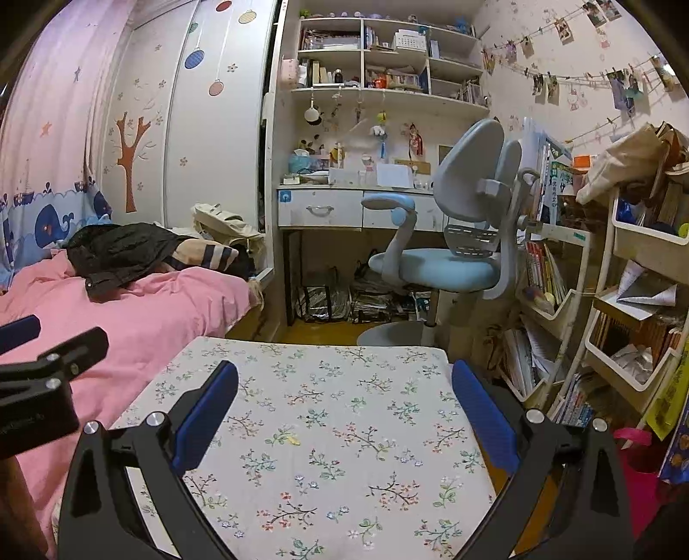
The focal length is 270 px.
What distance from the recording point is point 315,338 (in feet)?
4.73

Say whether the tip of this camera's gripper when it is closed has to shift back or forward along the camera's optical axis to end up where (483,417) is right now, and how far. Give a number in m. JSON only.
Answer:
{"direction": "back", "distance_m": 0.049}

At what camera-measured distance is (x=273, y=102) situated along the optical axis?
98.7 centimetres

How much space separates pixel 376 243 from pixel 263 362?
1429mm

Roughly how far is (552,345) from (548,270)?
0.25 m

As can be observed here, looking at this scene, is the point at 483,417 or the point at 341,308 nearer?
the point at 483,417

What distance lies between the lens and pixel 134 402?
295 mm

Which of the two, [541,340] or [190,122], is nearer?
[541,340]

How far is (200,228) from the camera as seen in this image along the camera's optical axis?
1.08m

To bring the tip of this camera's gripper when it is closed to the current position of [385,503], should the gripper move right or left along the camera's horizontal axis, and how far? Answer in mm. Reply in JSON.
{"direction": "right", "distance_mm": 42}

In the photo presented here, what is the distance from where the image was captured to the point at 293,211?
1.23 m

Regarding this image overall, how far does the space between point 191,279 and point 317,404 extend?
568 mm

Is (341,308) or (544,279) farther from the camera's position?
(341,308)

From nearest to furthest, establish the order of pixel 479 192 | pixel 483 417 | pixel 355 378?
pixel 483 417 < pixel 355 378 < pixel 479 192

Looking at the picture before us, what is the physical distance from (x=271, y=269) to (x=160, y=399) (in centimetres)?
92.5

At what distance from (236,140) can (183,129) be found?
365mm

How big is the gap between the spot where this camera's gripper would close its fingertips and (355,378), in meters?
0.32

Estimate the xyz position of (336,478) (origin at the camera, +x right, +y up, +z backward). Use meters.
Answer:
(-0.008, -0.210, -0.240)

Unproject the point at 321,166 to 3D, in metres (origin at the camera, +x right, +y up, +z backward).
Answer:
(-0.134, 0.738, -1.465)

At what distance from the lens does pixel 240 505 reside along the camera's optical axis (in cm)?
19.0

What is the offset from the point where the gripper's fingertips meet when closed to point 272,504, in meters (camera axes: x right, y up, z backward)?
(-0.075, -0.185, -0.071)

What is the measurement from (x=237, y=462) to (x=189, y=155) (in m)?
1.43

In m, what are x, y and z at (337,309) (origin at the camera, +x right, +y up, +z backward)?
(-0.039, -0.116, -1.599)

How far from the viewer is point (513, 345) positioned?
2.655ft

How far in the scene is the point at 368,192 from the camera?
1.21 metres

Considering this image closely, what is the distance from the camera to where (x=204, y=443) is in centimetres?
7.2

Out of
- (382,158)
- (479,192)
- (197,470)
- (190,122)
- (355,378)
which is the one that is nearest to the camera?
(197,470)
